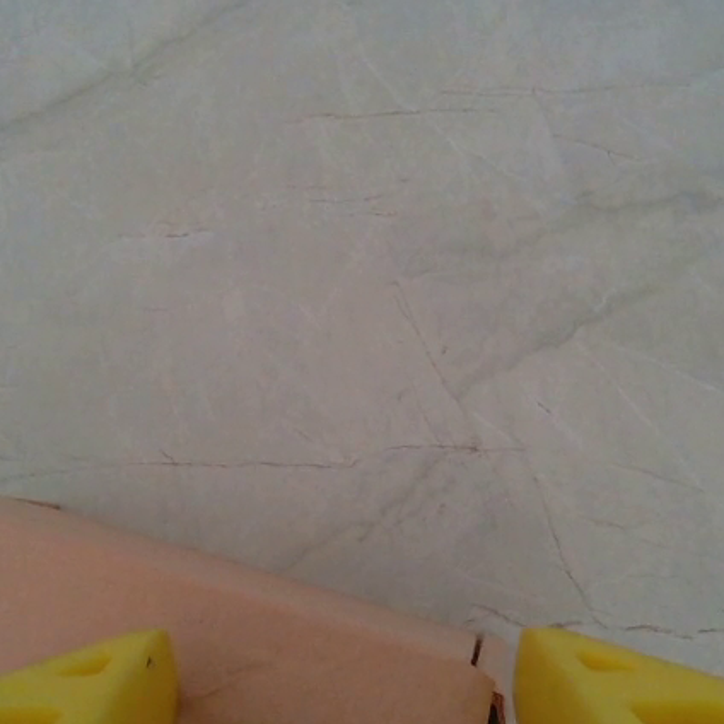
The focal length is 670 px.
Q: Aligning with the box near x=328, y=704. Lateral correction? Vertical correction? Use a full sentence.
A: The gripper is lined up with the box near x=328, y=704 once it moves 2 mm left and 6 mm down.
